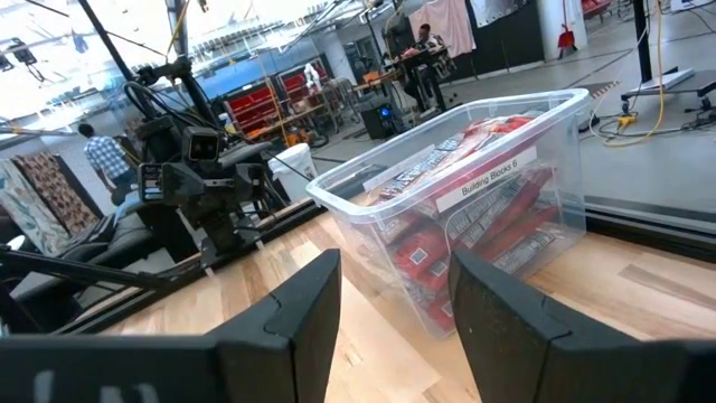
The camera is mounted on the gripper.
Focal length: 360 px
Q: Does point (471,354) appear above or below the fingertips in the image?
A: below
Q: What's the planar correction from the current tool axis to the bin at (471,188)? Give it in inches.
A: 3.3 right, 1.6 down
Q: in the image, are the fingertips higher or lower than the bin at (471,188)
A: lower
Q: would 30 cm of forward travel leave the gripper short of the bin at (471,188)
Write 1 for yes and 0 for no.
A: 0
